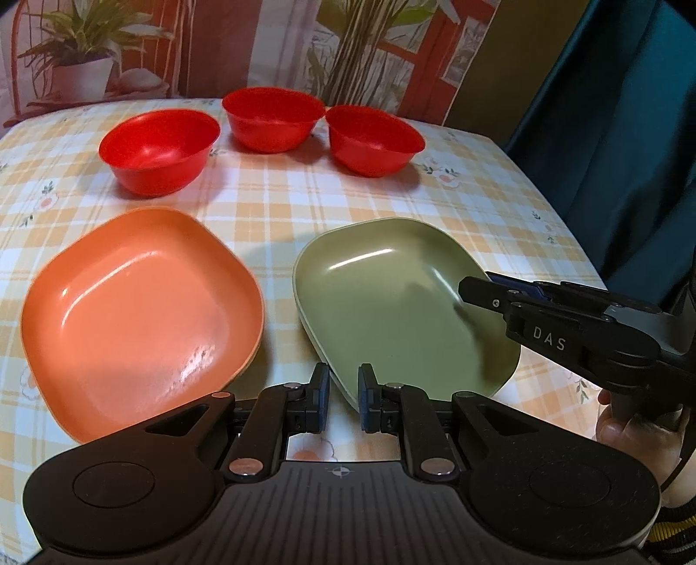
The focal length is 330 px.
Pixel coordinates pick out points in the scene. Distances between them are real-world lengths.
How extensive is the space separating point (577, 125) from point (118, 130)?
0.669 meters

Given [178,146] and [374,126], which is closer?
[178,146]

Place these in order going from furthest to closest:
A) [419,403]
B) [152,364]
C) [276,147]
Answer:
[276,147], [152,364], [419,403]

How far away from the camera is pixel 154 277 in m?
0.185

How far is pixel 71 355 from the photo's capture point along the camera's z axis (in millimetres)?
140

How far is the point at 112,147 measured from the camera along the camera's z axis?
0.682ft

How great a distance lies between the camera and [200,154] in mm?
215

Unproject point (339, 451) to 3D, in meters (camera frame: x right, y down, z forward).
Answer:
(-0.002, 0.085, 0.163)

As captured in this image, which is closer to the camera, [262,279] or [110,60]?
[262,279]

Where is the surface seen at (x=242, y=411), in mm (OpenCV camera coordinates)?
(-30, 34, 89)

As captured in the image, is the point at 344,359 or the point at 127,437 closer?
the point at 127,437

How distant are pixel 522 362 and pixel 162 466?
0.257m

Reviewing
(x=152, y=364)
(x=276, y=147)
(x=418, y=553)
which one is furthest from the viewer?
(x=276, y=147)

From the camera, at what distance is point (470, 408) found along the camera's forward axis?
8.3 cm

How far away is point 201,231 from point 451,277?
175 mm

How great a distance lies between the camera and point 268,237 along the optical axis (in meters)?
0.239

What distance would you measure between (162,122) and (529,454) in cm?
34.5

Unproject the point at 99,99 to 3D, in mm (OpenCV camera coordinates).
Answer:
(-418, -335, 367)

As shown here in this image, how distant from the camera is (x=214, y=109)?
35.1 cm

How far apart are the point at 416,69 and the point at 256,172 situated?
380 mm

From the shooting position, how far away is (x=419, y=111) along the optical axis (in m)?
0.522

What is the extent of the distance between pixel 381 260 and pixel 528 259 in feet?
0.627

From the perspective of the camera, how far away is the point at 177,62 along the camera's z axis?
37.5cm
